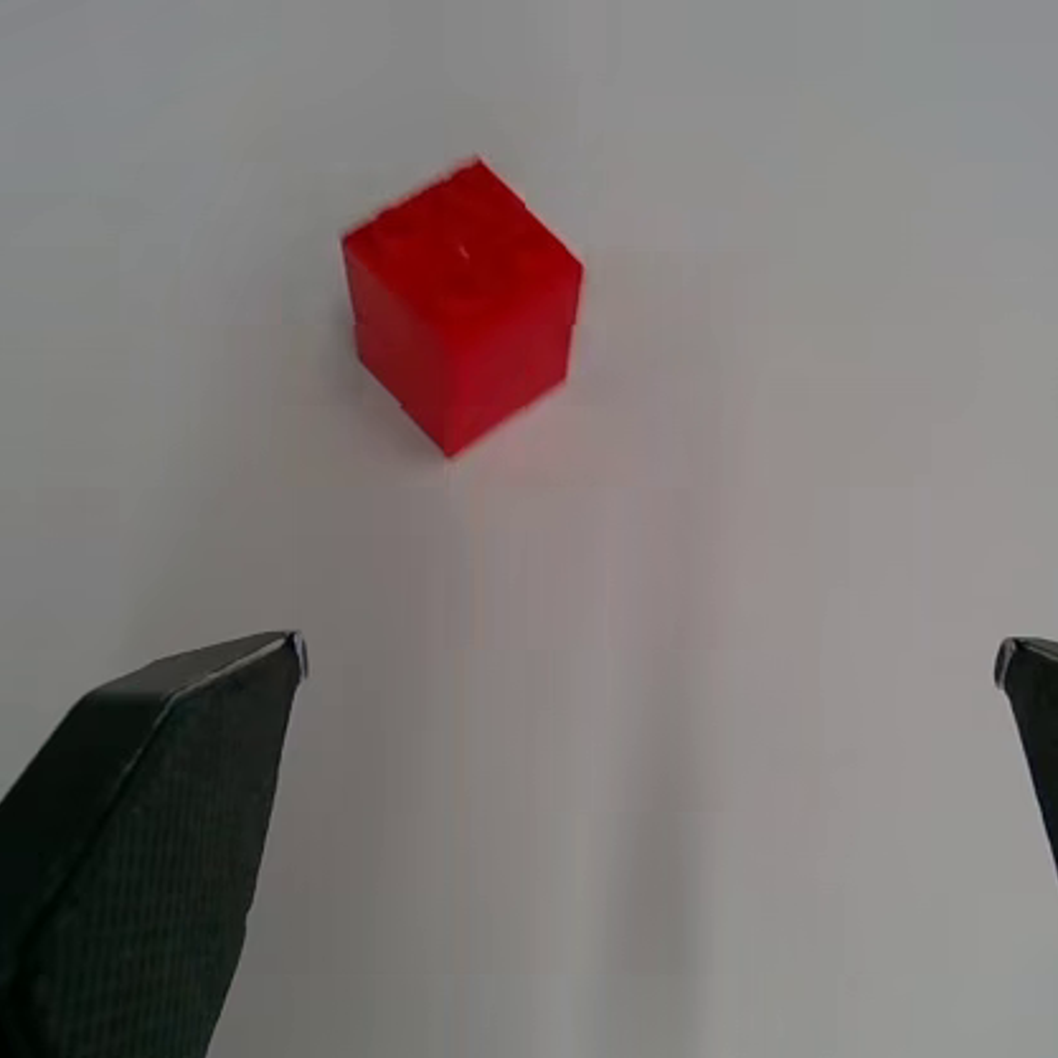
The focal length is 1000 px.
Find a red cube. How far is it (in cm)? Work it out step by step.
Location: (460, 300)
Opposite edges: (397, 204), (532, 401)
Span in pixels = sqrt((532 - 397)**2 + (401 - 204)**2) = 239 px
Real span ~ 4.8 cm
Distance from the camera = focal length * real span / span in pixels = 1000 * 4.8 / 239 = 20.1 cm
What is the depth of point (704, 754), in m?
0.210
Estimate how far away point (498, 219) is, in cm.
19.8
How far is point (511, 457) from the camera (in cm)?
23.2
